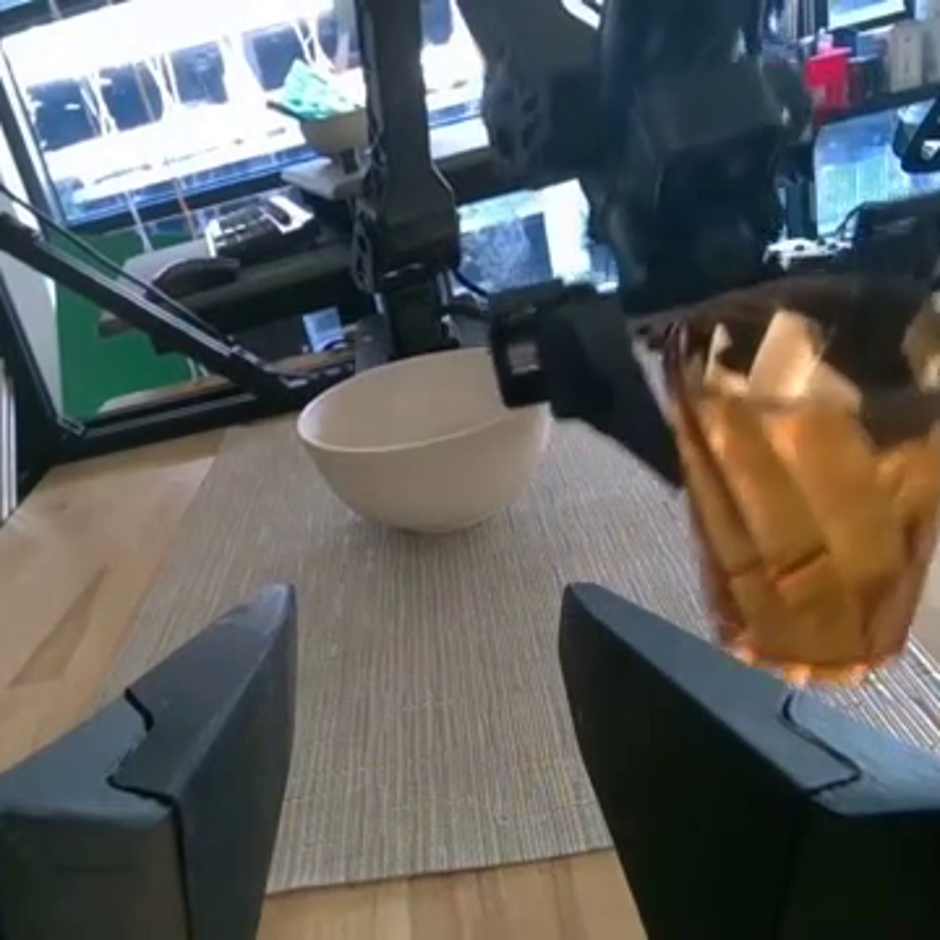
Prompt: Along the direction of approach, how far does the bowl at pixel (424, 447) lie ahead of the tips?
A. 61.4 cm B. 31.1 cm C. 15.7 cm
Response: B. 31.1 cm

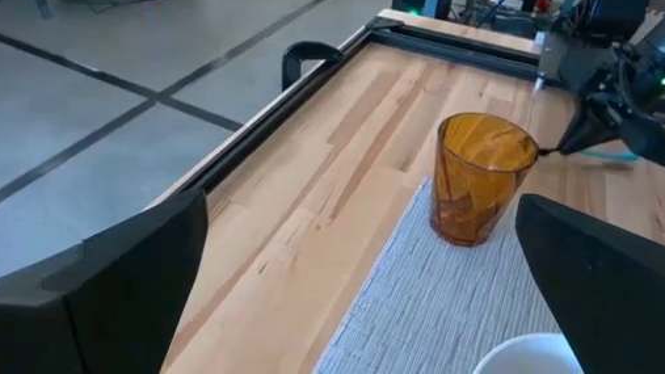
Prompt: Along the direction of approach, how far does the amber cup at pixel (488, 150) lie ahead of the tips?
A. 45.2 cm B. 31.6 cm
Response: B. 31.6 cm

